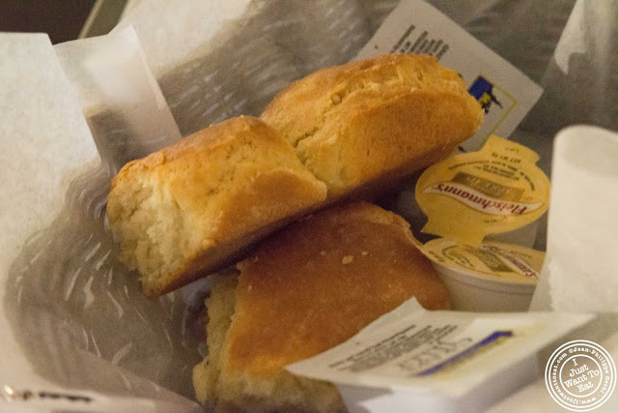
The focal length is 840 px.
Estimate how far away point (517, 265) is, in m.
0.239
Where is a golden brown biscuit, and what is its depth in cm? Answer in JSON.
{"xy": [375, 120], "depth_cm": 24.0}
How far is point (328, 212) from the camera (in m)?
0.262
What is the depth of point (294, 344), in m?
0.221
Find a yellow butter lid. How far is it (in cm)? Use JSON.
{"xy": [483, 191], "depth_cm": 26.7}
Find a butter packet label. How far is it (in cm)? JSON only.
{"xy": [436, 350], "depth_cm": 19.1}
